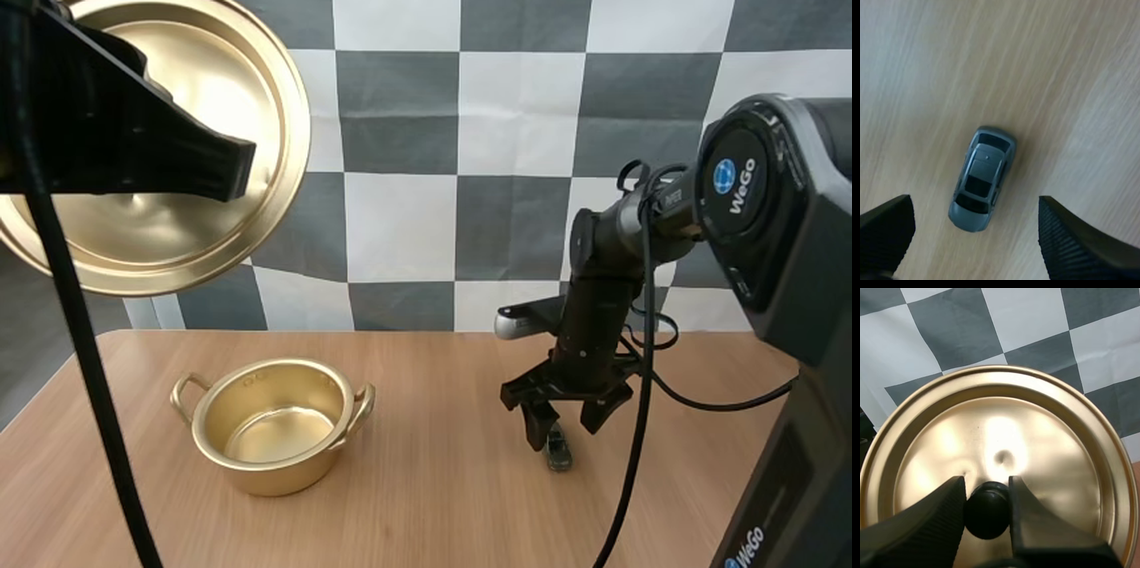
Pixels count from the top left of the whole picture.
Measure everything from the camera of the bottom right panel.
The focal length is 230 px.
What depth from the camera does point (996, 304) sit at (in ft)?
1.583

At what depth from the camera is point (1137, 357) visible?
20.24 inches

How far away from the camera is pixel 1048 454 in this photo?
14.9cm

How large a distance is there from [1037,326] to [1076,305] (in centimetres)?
9.1

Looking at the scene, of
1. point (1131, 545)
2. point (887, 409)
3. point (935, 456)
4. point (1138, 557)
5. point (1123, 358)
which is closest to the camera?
point (1131, 545)

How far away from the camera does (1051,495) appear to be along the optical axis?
0.145m

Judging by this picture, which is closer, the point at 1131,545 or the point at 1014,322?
the point at 1131,545

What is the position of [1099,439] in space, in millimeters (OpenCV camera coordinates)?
(62, 7, 138)

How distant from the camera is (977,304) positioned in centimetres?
48.2

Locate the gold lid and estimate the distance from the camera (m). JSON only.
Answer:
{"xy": [1054, 445], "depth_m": 0.150}

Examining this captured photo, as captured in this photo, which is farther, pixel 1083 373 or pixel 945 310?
pixel 1083 373

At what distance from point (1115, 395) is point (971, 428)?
1.680 ft

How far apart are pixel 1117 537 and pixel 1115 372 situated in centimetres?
49.9

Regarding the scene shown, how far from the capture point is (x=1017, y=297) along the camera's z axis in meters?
0.476

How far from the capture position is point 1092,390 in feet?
1.812

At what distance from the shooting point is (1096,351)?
1.697ft

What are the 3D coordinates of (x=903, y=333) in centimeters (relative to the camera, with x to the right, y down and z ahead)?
(-20.8, -20.6, 49.8)

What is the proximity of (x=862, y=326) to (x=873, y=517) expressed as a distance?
1.603 feet
